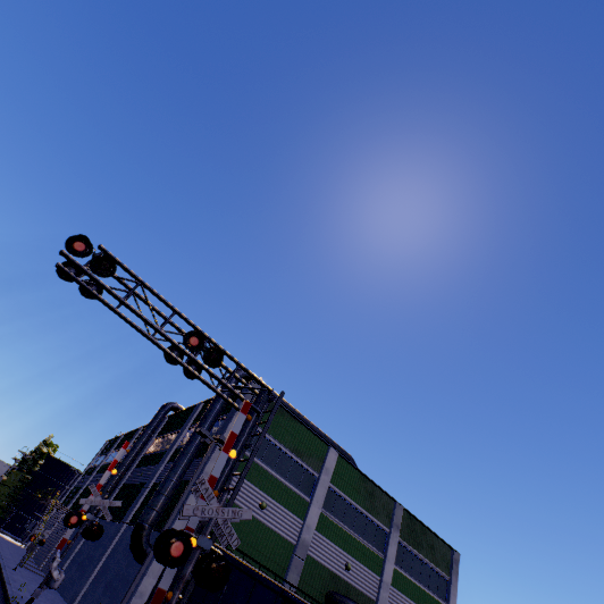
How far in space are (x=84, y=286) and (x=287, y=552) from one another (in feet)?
66.7

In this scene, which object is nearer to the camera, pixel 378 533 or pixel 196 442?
pixel 196 442

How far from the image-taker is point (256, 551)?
67.1 feet

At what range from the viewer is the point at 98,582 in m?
20.0

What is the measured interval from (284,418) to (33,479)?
61.8 meters

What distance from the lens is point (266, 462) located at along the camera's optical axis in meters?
23.3

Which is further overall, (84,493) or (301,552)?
(84,493)

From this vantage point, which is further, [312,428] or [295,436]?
[312,428]

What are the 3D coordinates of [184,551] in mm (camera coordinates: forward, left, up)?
(7927, 2726, -5828)

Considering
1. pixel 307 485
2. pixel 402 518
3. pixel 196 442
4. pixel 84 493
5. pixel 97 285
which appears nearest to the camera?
pixel 97 285

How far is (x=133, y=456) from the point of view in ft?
101

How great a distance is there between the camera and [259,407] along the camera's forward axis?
1205 cm

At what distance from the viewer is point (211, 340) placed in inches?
467

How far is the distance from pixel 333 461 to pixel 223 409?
30.7 ft

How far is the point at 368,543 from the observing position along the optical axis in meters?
25.9

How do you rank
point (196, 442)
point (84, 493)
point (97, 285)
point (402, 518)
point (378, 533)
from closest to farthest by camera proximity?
point (97, 285) → point (196, 442) → point (378, 533) → point (402, 518) → point (84, 493)

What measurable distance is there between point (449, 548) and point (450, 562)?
3.26 feet

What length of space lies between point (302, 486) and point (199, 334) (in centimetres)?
1806

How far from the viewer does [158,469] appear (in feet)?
85.0

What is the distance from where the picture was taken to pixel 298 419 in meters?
25.9

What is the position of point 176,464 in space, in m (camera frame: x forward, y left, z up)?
(20.33, 7.37, -9.73)

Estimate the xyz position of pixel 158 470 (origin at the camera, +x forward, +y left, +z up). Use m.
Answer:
(25.79, 10.73, -12.81)

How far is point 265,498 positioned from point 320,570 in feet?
20.0
